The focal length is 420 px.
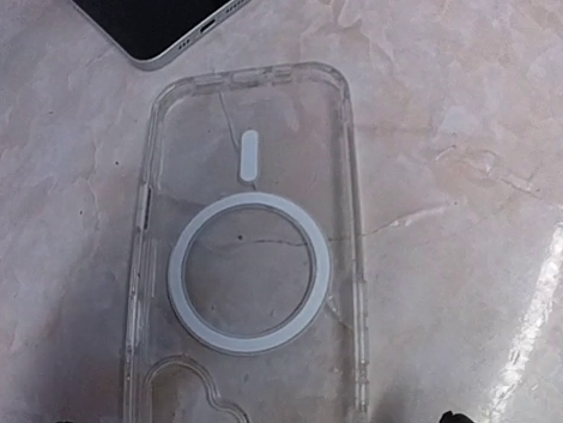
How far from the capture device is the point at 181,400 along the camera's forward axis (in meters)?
0.128

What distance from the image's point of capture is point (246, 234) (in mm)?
144

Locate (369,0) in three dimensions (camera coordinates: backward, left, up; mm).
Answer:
(-171, -40, 94)

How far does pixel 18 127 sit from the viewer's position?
0.182 m

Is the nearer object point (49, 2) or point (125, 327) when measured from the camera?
point (125, 327)

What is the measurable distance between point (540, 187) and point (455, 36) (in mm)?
72

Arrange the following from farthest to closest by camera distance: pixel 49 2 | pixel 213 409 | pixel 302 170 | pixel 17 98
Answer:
1. pixel 49 2
2. pixel 17 98
3. pixel 302 170
4. pixel 213 409

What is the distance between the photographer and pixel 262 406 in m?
0.124

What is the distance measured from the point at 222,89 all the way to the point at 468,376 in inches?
5.48

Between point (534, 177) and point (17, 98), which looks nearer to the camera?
point (534, 177)

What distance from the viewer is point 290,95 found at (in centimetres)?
16.0

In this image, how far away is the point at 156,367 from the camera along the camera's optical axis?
13.3cm

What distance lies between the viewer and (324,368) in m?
0.125

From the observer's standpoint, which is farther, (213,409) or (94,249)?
(94,249)

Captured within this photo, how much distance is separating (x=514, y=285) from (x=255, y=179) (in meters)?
0.096

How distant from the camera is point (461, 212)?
0.441 ft

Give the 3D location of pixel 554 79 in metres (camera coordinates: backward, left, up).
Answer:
(-0.146, -0.113, 0.056)

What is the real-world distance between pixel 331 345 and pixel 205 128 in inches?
3.66

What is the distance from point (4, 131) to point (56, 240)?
8.0 cm

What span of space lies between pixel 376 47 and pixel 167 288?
0.124m

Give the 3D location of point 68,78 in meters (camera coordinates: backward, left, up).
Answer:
(-0.186, 0.105, 0.068)

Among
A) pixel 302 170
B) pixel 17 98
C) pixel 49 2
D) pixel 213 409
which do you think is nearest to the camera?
pixel 213 409

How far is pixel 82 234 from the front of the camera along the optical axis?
155 mm
